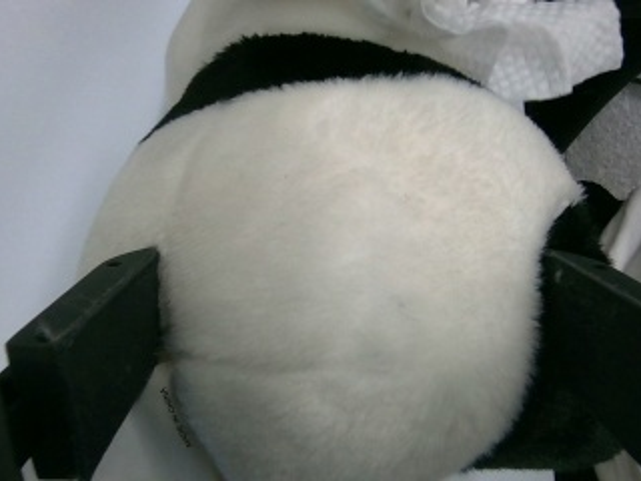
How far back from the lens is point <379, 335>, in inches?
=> 3.3
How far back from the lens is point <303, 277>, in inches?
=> 3.3
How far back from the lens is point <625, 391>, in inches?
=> 2.9
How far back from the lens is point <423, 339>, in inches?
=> 3.4
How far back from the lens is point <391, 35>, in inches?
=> 5.2
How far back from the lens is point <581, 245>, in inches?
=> 3.8
